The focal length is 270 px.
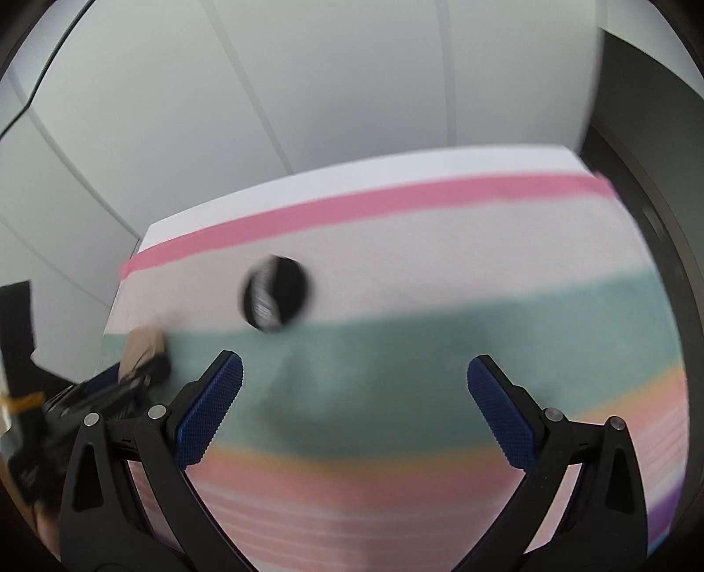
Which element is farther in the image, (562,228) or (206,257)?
(206,257)

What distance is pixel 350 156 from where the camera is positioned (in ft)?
2.330

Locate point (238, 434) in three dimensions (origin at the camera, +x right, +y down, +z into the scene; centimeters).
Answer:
(-7.5, 10.2, 14.4)

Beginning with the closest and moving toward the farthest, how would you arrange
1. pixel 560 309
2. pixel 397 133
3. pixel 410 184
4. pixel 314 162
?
1. pixel 560 309
2. pixel 410 184
3. pixel 397 133
4. pixel 314 162

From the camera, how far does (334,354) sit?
6.32 inches

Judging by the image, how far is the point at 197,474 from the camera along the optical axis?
13.2 centimetres

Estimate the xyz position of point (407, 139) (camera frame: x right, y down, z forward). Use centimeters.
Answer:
(14.6, -36.9, 64.9)

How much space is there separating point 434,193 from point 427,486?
0.680ft

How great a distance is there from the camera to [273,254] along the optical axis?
0.212 metres

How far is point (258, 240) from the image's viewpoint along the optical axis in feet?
0.738

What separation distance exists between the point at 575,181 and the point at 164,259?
17.23 inches

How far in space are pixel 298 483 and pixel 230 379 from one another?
82mm

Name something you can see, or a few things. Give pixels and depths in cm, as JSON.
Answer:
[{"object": "black puff", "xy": [276, 293], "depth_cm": 17.4}]

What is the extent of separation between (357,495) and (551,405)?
0.399 feet

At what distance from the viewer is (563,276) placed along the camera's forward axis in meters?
0.147

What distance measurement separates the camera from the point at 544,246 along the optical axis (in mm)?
162

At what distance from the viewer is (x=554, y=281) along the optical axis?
148mm

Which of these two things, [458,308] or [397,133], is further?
[397,133]
